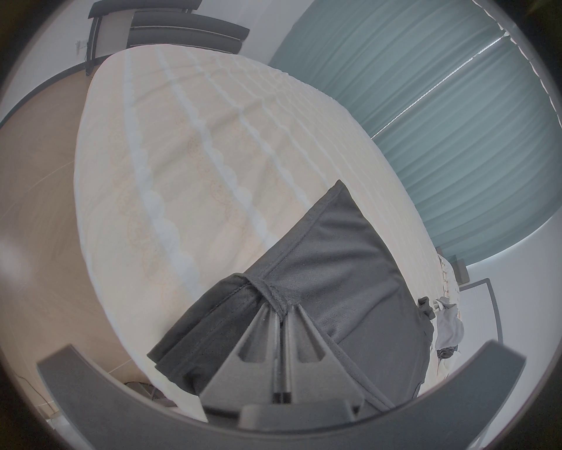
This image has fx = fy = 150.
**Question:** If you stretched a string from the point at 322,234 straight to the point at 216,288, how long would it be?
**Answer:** Close to 13 centimeters.

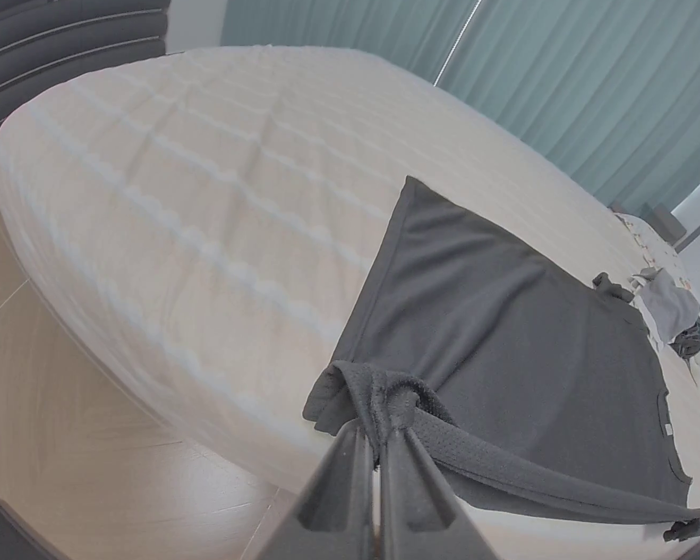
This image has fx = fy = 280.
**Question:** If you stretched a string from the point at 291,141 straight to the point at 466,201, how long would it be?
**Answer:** Close to 27 centimeters.

